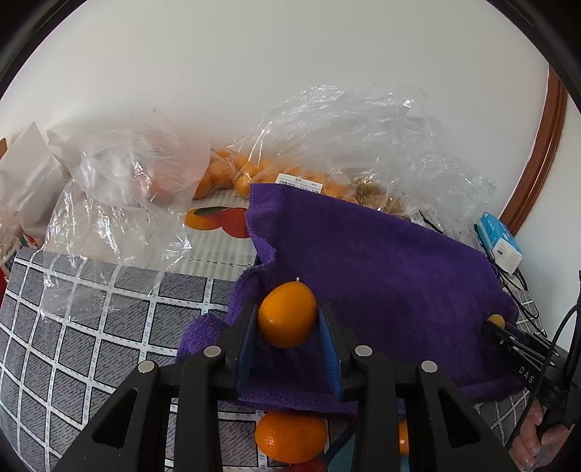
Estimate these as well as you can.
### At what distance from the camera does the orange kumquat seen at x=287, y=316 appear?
about 104 mm

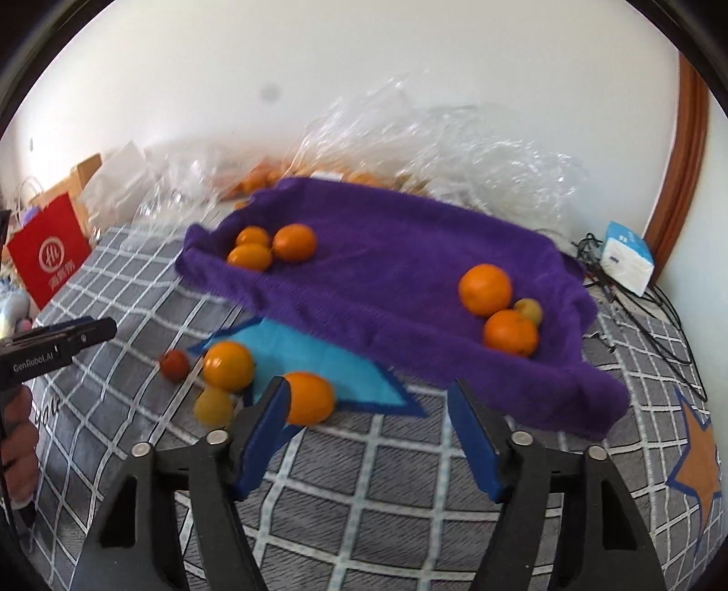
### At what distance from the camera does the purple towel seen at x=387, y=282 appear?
about 240 mm

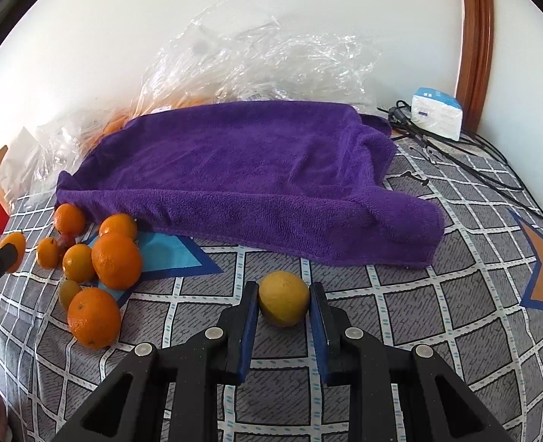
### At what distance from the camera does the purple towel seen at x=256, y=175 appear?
about 213 mm

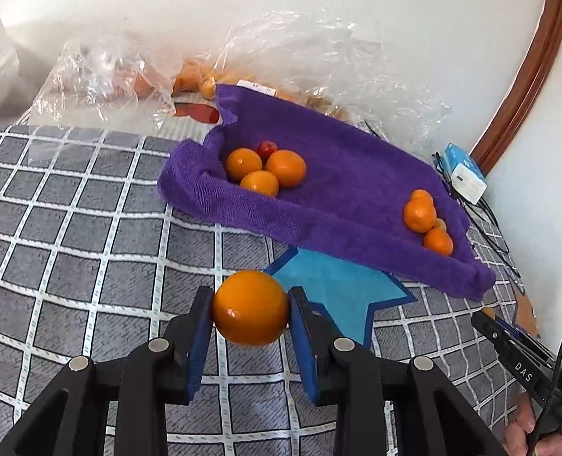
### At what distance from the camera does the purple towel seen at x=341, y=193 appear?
about 296 mm

